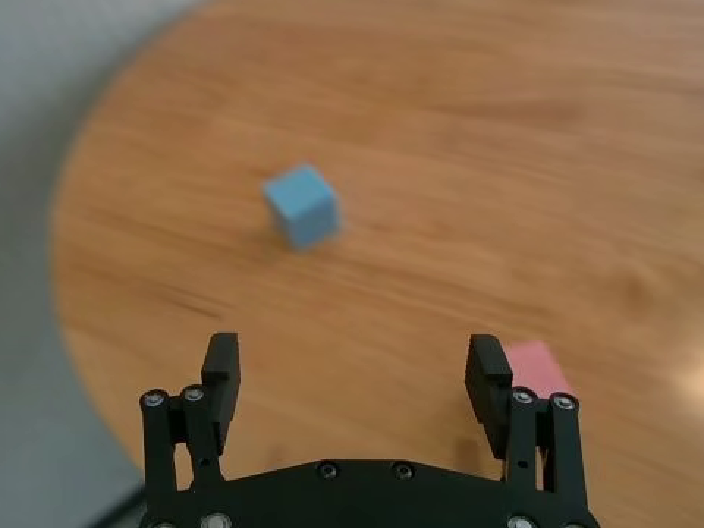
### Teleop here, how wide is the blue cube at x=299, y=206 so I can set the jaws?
0.036 metres.

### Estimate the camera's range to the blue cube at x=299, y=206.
0.307 metres.

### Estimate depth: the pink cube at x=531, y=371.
0.229 metres.

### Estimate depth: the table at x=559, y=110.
0.376 metres.

